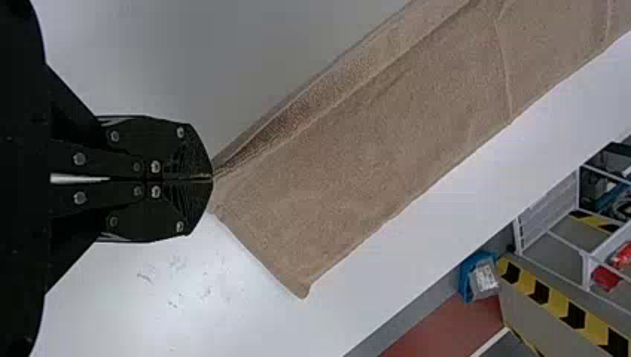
Tell me if the surface at (170, 243) is farther away than the surface at (432, 185).
Answer: no
Depth difference? the surface at (607, 194) vs. the surface at (219, 109).
Answer: approximately 1932 mm
Identify the one closer to the camera: the surface at (398, 79) or the surface at (515, 191).
Answer: the surface at (398, 79)
